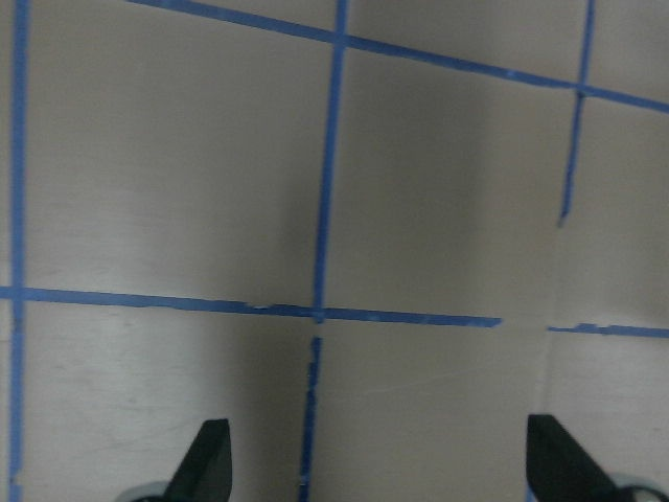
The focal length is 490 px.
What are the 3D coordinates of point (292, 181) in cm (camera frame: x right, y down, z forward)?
(-4.4, -5.9, 42.1)

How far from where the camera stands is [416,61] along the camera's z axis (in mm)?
432

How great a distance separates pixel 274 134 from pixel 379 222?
121 mm

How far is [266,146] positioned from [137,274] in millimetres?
150

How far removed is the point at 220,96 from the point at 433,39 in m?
0.193

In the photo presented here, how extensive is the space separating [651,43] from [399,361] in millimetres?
400

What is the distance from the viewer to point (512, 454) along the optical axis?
0.505m

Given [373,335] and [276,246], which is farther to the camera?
[373,335]

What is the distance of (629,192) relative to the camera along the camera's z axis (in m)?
0.499

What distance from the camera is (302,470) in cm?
45.6

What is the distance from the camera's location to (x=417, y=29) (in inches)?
16.82

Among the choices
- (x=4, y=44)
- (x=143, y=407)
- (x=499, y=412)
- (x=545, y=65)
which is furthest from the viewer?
(x=499, y=412)

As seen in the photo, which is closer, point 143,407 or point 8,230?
point 8,230

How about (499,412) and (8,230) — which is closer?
(8,230)

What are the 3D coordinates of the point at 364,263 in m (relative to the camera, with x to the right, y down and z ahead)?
(0.020, 0.012, 0.445)

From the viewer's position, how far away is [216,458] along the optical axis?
12.0cm

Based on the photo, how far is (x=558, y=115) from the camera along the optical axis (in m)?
0.471

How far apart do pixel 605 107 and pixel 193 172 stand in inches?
15.62

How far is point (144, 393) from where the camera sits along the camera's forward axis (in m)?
0.414

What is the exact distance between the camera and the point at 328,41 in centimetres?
41.2

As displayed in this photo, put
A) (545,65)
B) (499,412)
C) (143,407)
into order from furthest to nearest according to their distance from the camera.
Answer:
(499,412)
(545,65)
(143,407)

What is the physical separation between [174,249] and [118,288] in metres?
0.054

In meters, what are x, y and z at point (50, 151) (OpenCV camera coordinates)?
(-0.225, -0.076, 0.375)
